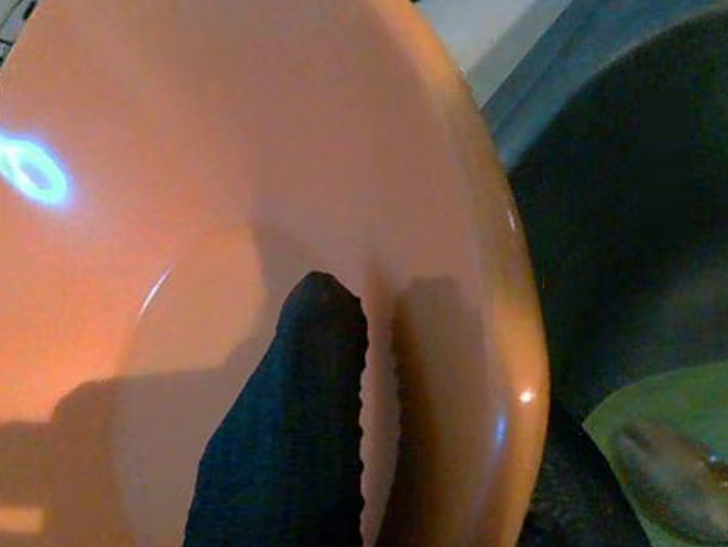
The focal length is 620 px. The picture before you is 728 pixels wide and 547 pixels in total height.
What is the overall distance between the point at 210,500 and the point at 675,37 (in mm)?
322

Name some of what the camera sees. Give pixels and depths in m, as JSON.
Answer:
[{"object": "metal spoon", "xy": [691, 478], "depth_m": 0.290}]

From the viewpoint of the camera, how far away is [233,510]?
6.2 centimetres

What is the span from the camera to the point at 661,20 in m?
0.306

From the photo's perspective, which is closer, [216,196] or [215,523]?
[215,523]

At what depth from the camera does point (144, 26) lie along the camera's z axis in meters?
0.147

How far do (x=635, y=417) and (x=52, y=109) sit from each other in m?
0.302

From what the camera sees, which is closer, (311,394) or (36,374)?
(311,394)

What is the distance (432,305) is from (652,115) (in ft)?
0.923

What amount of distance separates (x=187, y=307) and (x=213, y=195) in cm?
3.2

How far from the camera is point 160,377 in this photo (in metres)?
0.170

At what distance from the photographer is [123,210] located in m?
0.178

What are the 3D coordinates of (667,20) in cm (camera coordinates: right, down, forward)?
(15.1, -12.6, 30.5)

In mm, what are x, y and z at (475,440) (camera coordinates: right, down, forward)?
(12, 17, 64)

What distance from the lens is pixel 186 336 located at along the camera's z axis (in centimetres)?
16.7

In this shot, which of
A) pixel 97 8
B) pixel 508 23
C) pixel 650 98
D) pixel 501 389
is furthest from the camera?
pixel 508 23

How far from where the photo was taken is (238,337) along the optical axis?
0.152m

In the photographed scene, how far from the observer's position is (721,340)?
348 millimetres
